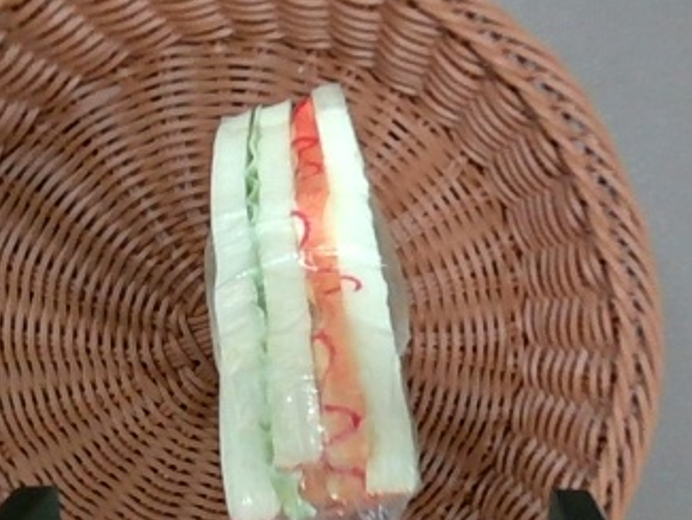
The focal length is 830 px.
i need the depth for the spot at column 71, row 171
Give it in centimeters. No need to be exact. ~31cm
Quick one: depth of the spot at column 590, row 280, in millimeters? ~279mm
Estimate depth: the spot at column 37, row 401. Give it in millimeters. ~323mm
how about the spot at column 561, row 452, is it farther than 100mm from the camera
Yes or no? yes
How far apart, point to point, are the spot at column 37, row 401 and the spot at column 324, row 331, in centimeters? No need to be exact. ~15cm
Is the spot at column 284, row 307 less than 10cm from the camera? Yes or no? no
